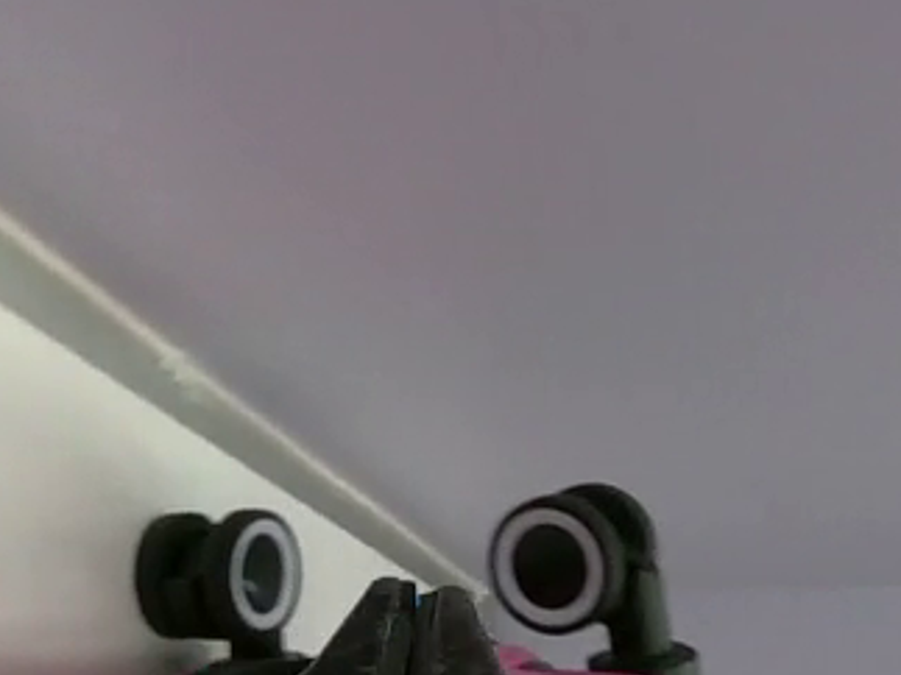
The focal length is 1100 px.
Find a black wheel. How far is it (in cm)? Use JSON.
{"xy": [556, 556], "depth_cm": 40.6}
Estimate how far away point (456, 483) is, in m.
0.666
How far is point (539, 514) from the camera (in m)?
0.410
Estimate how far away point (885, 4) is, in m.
0.277
